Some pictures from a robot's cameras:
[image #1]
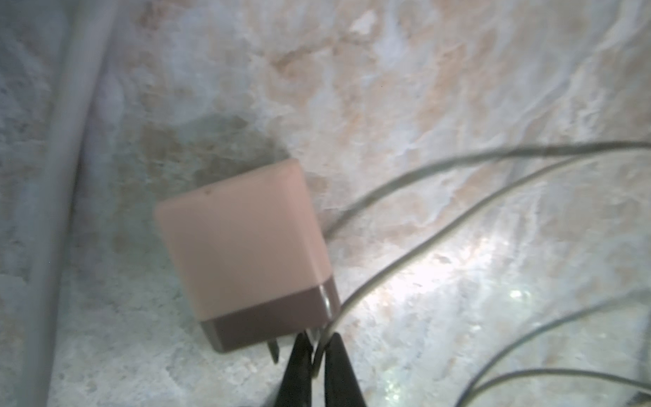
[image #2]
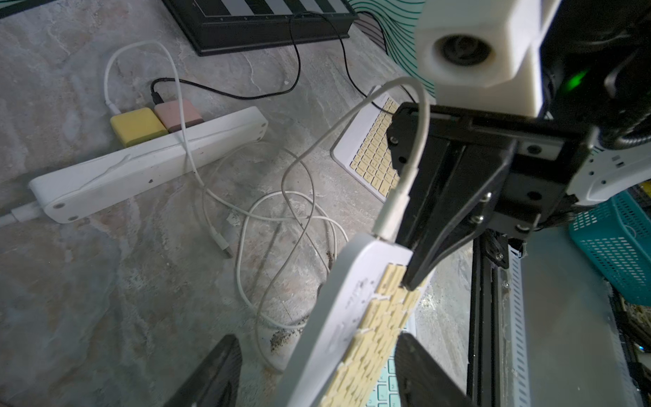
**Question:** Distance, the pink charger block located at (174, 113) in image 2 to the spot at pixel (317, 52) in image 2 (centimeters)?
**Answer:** Approximately 31.8 cm

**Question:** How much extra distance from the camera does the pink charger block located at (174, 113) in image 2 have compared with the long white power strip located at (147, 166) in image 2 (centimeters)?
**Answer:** Approximately 4.5 cm

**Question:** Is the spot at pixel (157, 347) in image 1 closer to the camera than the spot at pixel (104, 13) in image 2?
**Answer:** Yes

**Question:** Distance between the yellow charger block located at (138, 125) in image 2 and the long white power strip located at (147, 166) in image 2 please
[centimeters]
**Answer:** Approximately 5.5 cm

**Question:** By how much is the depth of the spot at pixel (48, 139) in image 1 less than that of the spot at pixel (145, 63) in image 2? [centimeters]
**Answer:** 22.4 cm

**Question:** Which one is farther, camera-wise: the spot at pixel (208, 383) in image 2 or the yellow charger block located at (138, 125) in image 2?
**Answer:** The yellow charger block located at (138, 125) in image 2

